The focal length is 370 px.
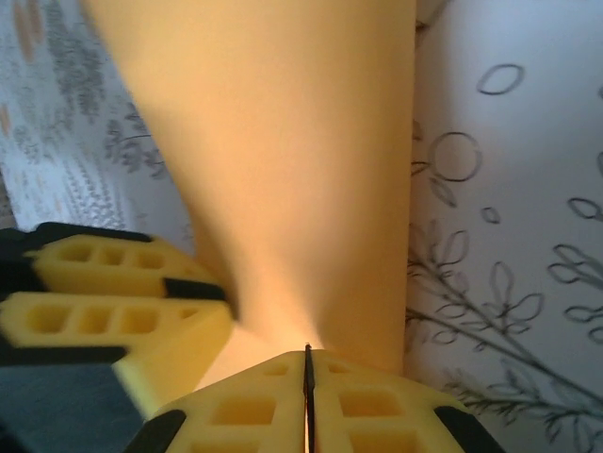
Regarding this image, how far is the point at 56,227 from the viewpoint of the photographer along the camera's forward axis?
0.132 m

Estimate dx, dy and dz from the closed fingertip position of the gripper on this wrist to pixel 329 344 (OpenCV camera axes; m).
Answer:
(0.006, -0.003, 0.007)

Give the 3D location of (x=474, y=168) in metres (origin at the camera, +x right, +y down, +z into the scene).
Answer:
(0.029, -0.010, 0.063)

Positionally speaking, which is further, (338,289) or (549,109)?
(338,289)

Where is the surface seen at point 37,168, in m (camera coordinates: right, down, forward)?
(-0.247, -0.053, 0.337)

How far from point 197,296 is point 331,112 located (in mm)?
84

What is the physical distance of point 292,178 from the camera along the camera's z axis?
0.301 feet

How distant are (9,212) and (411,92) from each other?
69.4cm

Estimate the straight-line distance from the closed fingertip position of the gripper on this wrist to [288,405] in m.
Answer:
0.029

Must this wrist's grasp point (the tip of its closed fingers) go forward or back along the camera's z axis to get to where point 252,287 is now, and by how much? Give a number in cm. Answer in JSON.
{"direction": "forward", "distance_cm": 2.6}

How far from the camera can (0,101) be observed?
0.384 meters

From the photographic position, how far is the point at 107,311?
0.354 feet

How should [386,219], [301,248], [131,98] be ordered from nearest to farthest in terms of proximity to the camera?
[386,219] < [301,248] < [131,98]

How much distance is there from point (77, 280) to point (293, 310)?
72 mm

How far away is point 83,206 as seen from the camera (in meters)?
0.251

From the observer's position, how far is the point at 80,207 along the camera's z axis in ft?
0.845

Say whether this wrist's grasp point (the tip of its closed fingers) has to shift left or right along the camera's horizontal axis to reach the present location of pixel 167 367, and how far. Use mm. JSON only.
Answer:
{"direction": "left", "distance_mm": 41}

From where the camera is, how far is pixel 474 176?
0.063 m

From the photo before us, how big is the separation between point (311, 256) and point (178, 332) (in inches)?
1.86

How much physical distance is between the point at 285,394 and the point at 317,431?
12mm

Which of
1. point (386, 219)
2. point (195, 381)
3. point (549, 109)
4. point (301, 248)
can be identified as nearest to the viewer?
point (549, 109)

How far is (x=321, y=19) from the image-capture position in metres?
0.071

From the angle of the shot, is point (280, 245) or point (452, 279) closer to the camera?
point (452, 279)

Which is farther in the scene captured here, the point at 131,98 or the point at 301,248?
the point at 131,98

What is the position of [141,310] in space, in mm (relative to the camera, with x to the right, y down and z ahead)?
(-49, 25, 111)

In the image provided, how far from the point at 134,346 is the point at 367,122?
0.083 meters

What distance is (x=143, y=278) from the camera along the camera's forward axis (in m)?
0.123
